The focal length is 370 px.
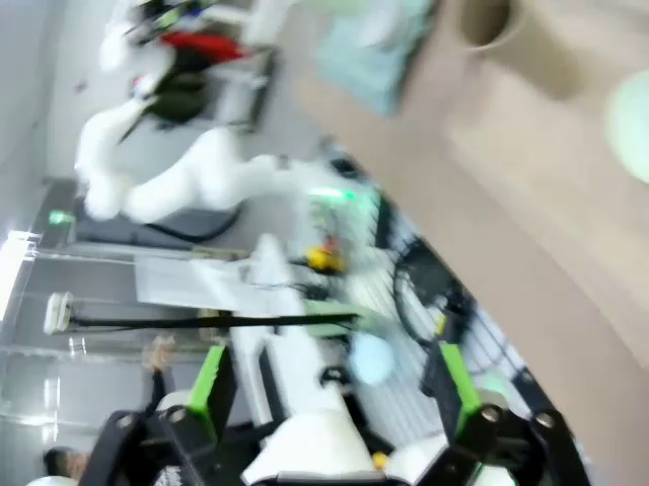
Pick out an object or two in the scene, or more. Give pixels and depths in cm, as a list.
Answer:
- tan-brown cup (487, 20): 33.3 cm

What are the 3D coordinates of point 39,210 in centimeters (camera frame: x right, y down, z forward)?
(-297.2, -40.8, 300.2)

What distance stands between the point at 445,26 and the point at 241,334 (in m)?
1.40

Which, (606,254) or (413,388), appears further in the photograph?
(413,388)

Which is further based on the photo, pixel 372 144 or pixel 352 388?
pixel 352 388

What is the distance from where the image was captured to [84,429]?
215.8 cm

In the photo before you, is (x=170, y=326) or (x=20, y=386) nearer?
(x=170, y=326)

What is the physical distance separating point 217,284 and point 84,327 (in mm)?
635

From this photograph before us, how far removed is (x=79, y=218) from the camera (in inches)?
130.08

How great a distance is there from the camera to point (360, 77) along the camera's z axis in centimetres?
71.8

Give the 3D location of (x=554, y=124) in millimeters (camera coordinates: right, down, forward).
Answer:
(282, -154, 375)

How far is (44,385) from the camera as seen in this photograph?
7.080ft

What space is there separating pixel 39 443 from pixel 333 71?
309.4 cm

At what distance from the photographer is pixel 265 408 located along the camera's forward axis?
126.2cm

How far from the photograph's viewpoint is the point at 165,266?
1.24 metres

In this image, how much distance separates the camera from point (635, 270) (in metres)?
0.29

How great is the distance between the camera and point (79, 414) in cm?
220.0

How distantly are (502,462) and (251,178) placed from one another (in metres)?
0.88
